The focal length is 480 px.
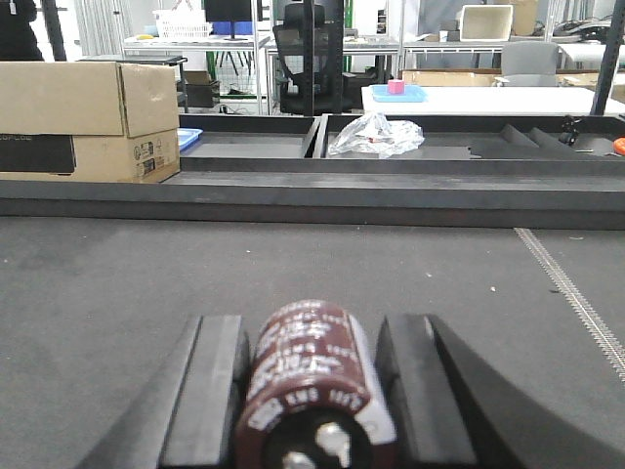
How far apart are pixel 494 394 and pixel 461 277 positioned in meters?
0.684

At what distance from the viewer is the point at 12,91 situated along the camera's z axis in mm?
867

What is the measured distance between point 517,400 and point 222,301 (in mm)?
634

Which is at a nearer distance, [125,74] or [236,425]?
[236,425]

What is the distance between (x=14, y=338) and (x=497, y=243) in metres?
0.731

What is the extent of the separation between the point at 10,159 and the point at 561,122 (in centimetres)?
155.6

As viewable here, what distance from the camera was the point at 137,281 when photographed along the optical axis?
2.409 ft

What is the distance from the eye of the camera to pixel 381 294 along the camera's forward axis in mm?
692

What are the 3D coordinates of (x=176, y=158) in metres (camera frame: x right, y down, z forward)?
(-0.305, -0.134, 1.087)

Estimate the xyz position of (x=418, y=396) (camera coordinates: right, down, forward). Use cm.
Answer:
(1.8, 3.1, 8.3)

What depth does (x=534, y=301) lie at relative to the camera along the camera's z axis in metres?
0.672

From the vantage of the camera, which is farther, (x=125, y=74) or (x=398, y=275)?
(x=125, y=74)

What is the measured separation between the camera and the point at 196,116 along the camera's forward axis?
165.8 centimetres

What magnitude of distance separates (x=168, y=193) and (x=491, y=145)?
1.018m

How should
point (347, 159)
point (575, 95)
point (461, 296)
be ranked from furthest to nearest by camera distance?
point (575, 95) > point (347, 159) > point (461, 296)

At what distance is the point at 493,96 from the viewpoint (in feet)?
6.369

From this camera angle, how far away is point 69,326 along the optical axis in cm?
63.9

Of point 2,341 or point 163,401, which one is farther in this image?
point 2,341

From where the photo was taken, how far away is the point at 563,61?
8.761 ft

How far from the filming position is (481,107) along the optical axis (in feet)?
5.838

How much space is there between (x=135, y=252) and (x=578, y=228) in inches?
30.49

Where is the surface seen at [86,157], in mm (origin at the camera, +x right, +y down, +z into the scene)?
(-419, -112, 903)

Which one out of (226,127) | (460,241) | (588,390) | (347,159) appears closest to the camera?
(588,390)
